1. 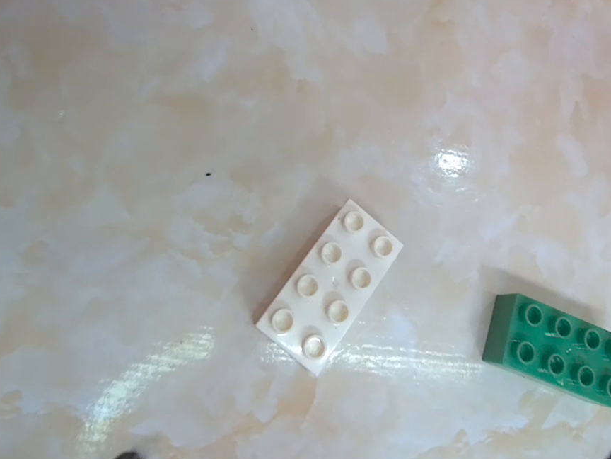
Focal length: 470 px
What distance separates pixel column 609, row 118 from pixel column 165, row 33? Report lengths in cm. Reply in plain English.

The distance separating pixel column 609, row 118 and pixel column 165, row 33 is roughly 24.5 centimeters.

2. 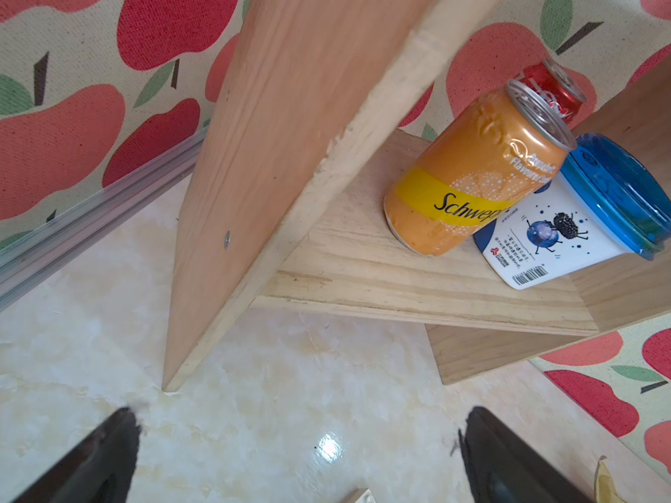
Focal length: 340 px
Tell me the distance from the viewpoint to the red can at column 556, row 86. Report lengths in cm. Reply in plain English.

The camera's distance to the red can at column 556, row 86 comes out to 32.3 centimeters.

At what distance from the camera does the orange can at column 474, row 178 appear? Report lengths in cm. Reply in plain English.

Relative to the camera, the orange can at column 474, row 178 sits at a depth of 21.8 centimeters.

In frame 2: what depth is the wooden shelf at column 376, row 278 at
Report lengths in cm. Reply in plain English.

The estimated depth of the wooden shelf at column 376, row 278 from the camera is 24.4 centimeters.

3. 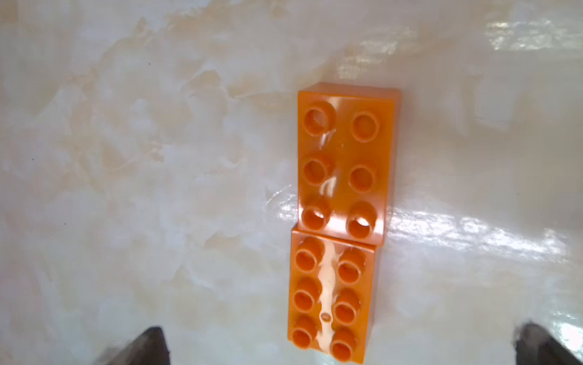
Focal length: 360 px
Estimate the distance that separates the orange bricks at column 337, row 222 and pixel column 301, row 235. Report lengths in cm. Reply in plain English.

The orange bricks at column 337, row 222 and pixel column 301, row 235 are 1.5 centimeters apart.

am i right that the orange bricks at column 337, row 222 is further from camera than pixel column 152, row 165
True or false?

False

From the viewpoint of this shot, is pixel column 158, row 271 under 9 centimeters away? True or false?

False

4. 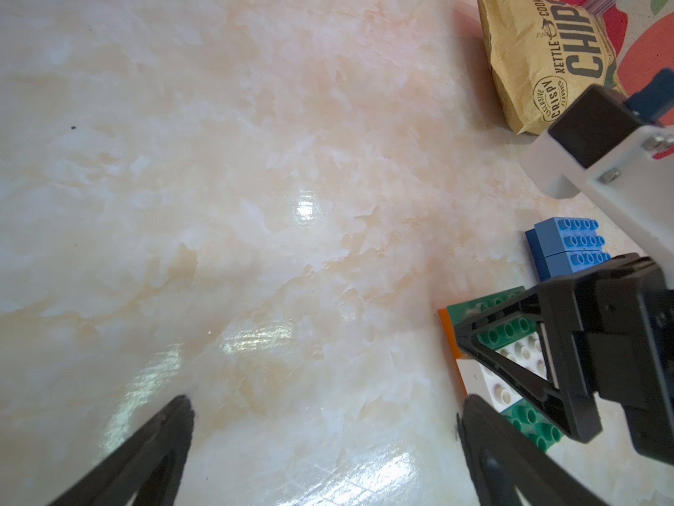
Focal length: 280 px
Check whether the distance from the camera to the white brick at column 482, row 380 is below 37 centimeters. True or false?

True

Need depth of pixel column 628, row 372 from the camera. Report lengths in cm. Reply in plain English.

The z-distance from the camera to pixel column 628, row 372 is 11.6 centimeters.

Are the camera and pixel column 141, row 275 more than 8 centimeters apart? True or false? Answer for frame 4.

True

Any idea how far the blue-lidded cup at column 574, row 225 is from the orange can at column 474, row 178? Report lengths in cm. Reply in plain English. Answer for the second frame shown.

The orange can at column 474, row 178 lies at a distance from the blue-lidded cup at column 574, row 225 of about 10.9 centimeters.

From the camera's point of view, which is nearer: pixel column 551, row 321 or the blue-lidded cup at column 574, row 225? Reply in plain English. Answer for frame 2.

Checking pixel column 551, row 321 against the blue-lidded cup at column 574, row 225, the one with less depth is the blue-lidded cup at column 574, row 225.

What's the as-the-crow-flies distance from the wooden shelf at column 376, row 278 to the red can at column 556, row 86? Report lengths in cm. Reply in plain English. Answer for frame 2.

The segment joining the wooden shelf at column 376, row 278 and the red can at column 556, row 86 has a length of 24.5 centimeters.

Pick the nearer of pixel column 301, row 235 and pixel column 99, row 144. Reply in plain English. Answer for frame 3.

For pixel column 301, row 235 versus pixel column 99, row 144, closer to the camera is pixel column 301, row 235.

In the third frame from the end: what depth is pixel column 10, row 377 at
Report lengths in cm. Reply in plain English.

Along the camera's viewing axis, pixel column 10, row 377 is 26.8 centimeters out.

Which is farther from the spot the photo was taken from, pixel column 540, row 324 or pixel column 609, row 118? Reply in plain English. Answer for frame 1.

Ranking pixel column 540, row 324 and pixel column 609, row 118 by depth, the farther comes out as pixel column 609, row 118.

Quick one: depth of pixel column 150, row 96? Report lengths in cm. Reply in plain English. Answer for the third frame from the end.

Along the camera's viewing axis, pixel column 150, row 96 is 37.9 centimeters out.

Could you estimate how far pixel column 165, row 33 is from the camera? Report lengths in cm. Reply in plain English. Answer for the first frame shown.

Looking through the camera, pixel column 165, row 33 is about 23.1 centimeters away.

